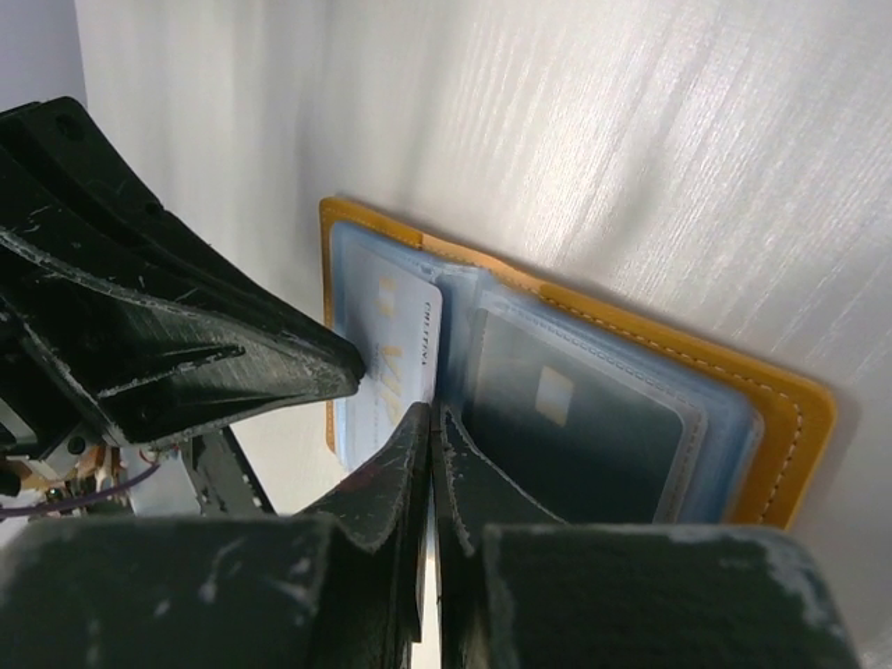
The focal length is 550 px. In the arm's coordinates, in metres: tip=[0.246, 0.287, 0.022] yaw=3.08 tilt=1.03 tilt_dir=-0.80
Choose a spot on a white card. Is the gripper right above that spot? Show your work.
White card: pixel (392, 307)
Going straight down, the gripper lands at: (463, 403)
Offset right in the image ≈ -0.017 m
Offset up in the image ≈ 0.027 m
Image right, in the arm's axes = (cos(yaw), sin(yaw)) = (cos(3.08), sin(3.08)) = (-0.998, 0.062)
Image up, in the arm's axes = (-sin(yaw), cos(yaw)) = (-0.062, -0.998)
Move = offset right · image right + offset up · image up = -0.017 · (-0.998, 0.062) + 0.027 · (-0.062, -0.998) = (0.015, -0.028) m
New position = tip + move = (0.246, 0.287) + (0.015, -0.028) = (0.261, 0.259) m
Length of the move = √(0.015² + (-0.028)²) = 0.032 m
Lined up (within 0.02 m)? 0.032 ≥ 0.02, so no
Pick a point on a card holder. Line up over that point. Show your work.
Card holder: pixel (795, 407)
Going straight down, the gripper lands at: (463, 403)
Offset right in the image ≈ 0.083 m
Offset up in the image ≈ 0.026 m
Image right, in the arm's axes = (cos(yaw), sin(yaw)) = (cos(3.08), sin(3.08)) = (-0.998, 0.062)
Image up, in the arm's axes = (-sin(yaw), cos(yaw)) = (-0.062, -0.998)
Move = offset right · image right + offset up · image up = 0.083 · (-0.998, 0.062) + 0.026 · (-0.062, -0.998) = (-0.084, -0.021) m
New position = tip + move = (0.246, 0.287) + (-0.084, -0.021) = (0.162, 0.266) m
Length of the move = √((-0.084)² + (-0.021)²) = 0.087 m
Already lined up (within 0.02 m)? 0.087 ≥ 0.02, so no
